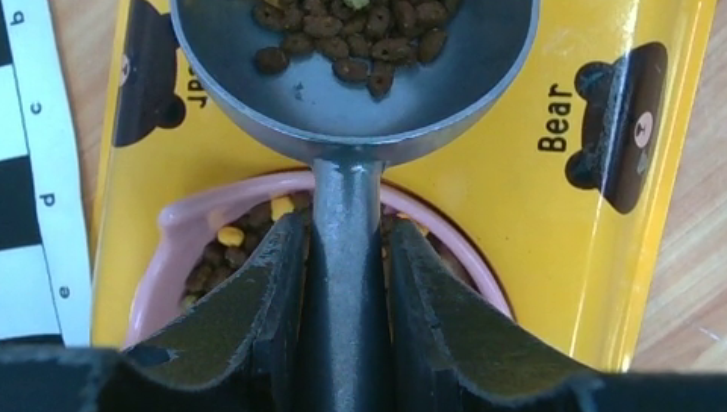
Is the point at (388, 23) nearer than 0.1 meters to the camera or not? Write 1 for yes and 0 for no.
0
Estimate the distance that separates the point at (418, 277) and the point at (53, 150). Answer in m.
About 0.207 meters
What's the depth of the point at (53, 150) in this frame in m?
About 0.261 meters
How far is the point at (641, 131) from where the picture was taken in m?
About 0.196 meters
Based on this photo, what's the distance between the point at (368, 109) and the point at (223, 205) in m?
About 0.061 meters
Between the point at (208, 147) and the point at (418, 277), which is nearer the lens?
The point at (418, 277)
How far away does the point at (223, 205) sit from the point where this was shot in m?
About 0.199 meters
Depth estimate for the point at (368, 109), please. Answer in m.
About 0.164 meters
